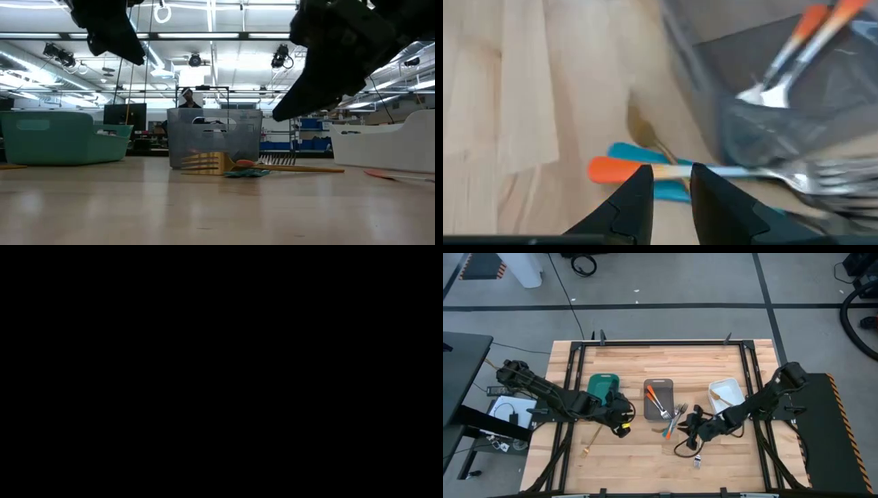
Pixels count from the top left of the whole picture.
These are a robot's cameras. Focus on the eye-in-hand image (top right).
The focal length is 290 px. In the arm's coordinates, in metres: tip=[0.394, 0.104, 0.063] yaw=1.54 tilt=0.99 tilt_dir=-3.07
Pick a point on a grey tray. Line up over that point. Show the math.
Grey tray: pixel (791, 80)
Going straight down, the gripper lands at: (684, 230)
Gap right in the picture ≈ 0.087 m
Gap up in the picture ≈ 0.103 m
Picture right, in the arm's axes = (cos(yaw), sin(yaw)) = (cos(1.54), sin(1.54)) = (0.031, 1.000)
Picture up, in the arm's axes = (-sin(yaw), cos(yaw)) = (-1.000, 0.031)
Move = gap right × picture right + gap up × picture up = 0.087 × (0.031, 1.000) + 0.103 × (-1.000, 0.031) = (-0.100, 0.090) m
New position = tip + move = (0.394, 0.104) + (-0.100, 0.090) = (0.294, 0.194) m
Distance to move = √((-0.100)² + 0.090²) = 0.135 m
Lined up before the move (within 0.02 m)? 0.135 ≥ 0.02, so no
